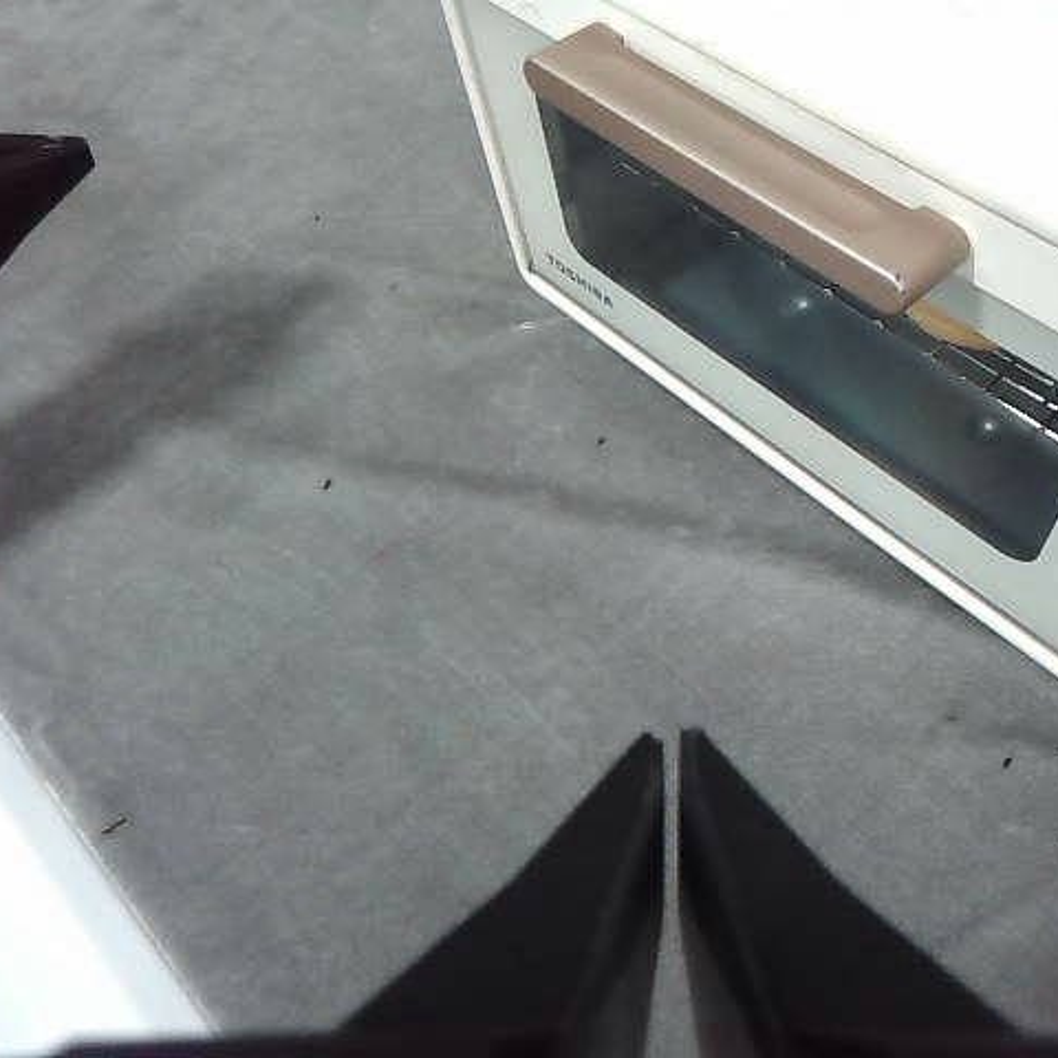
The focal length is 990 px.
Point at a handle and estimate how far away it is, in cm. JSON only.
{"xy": [884, 252], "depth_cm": 23.8}
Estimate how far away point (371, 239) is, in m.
0.53
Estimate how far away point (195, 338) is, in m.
0.50
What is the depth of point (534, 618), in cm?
40.8
